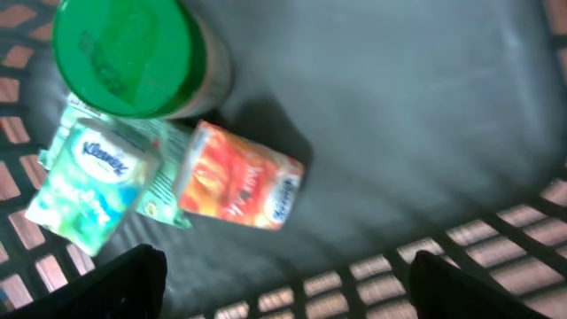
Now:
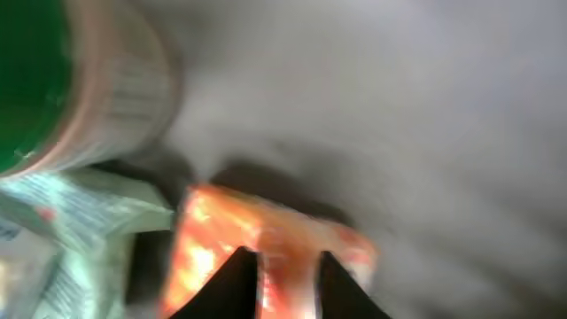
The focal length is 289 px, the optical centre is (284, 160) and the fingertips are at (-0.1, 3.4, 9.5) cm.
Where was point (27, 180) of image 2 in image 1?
[149, 122]
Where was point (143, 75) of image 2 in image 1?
[222, 74]
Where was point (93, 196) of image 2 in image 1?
[185, 134]
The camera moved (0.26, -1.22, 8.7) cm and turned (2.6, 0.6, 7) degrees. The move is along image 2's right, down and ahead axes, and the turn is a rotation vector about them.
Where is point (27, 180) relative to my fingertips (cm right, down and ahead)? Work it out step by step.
Match in image 1: (149, 122)
Lens distortion: small
Without the rotation = (149, 122) rotated by (-2.6, -0.6, -7) degrees = (143, 152)
Parallax in x = 143 - 27 = 116 px
Pixels from centre = 143 - 284 = -141 px
Depth = (focal length * move right - pixels from centre * move ahead) / parallax = (289 * 0.26 - (-141) * 8.7) / 116 = (75.14 - (-1226.7)) / 116 = 1301.84 / 116 = 11.2 cm
Right of the camera ~ -10.1 cm
Down from the camera ~ 0.8 cm
Offset = (right, down, depth) - fingertips = (-10.1, 0.8, 11.2) - (-0.1, 3.4, 9.5) = (-10.0, -2.6, 1.7) cm
Between the fingers? no
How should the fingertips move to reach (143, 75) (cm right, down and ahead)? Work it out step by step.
Match in image 1: (222, 74)
Lens distortion: small
Without the rotation = (222, 74) rotated by (-2.6, -0.6, -7) degrees = (210, 96)
Parallax in x = 210 - 143 = 67 px
Pixels from centre = 210 - 284 = -74 px
Depth = (focal length * move right - pixels from centre * move ahead) / parallax = (289 * 0.26 - (-74) * 8.7) / 67 = (75.14 - (-643.8)) / 67 = 718.94 / 67 = 10.7 cm
Right of the camera = (x - centre x) * depth / focal length = (143 - 284) * 10.7 / 289 = -5.2 cm
Down from the camera = (y - centre y) * depth / focal length = (75 - 160) * 10.7 / 289 = -3.1 cm
Offset = (right, down, depth) - fingertips = (-5.2, -3.1, 10.7) - (-0.1, 3.4, 9.5) = (-5.1, -6.5, 1.2) cm
Between the fingers? no
